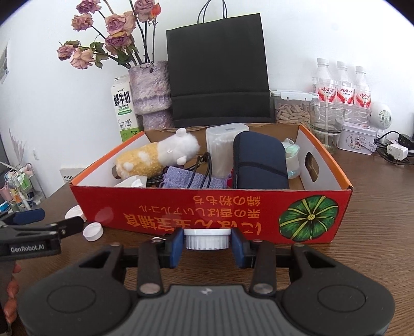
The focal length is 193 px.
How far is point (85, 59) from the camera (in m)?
0.36
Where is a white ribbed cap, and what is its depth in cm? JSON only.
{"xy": [207, 239], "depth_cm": 12.6}
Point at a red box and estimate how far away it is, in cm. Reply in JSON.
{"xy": [233, 214], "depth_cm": 17.4}
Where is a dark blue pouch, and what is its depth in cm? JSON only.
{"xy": [259, 163], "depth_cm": 21.5}
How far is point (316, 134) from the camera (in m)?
0.37
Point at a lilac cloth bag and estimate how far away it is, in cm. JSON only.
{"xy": [189, 178], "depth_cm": 26.6}
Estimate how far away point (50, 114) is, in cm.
79.0
